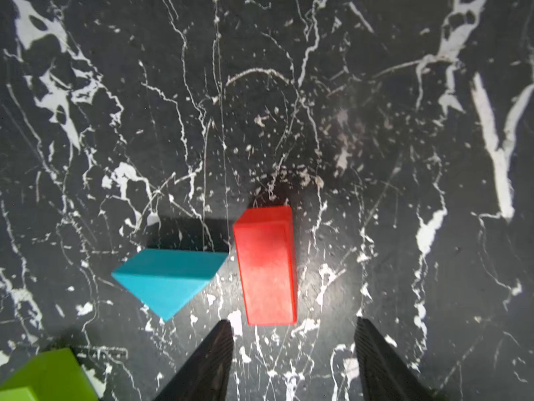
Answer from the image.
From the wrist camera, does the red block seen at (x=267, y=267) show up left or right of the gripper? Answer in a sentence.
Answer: Relative to my fingers, the red block seen at (x=267, y=267) is on my left.
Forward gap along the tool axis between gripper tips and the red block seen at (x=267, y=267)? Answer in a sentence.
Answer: The remaining forward travel before the fingers are even with the red block seen at (x=267, y=267) is 3.0 cm.
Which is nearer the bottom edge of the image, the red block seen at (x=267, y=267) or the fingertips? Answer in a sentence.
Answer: The fingertips are nearer the bottom of the image than the red block seen at (x=267, y=267).
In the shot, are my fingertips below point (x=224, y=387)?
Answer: No.
